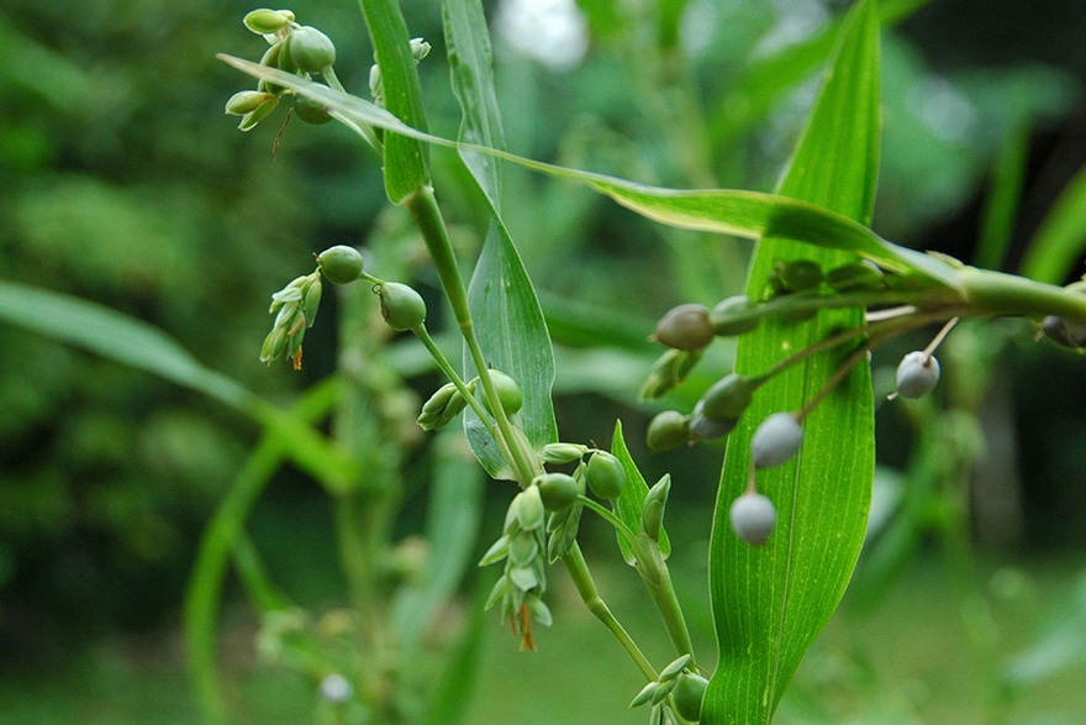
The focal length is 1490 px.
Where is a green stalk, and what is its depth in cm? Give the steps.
Position in the image: (463, 319)
Edges: (418, 188), (527, 484)
Span in pixels = sqrt((527 - 418)^2 + (484 - 188)^2) = 315 px
Physical span: about 5.2 cm
Depth = focal length * physical span / span in pixels = 1490 * 5.2 / 315 = 24.6 cm
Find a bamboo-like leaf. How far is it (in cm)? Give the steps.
Position in the image: (675, 204)
Edges: (219, 56), (953, 272)
Span in pixels = sqrt((953 - 219)^2 + (272 - 56)^2) = 765 px
Physical span: about 11.7 cm
Depth = focal length * physical span / span in pixels = 1490 * 11.7 / 765 = 22.8 cm
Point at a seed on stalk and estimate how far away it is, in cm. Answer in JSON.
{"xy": [685, 327], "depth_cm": 21.7}
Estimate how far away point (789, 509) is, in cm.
27.9
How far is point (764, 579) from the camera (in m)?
0.280
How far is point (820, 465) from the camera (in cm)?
27.6
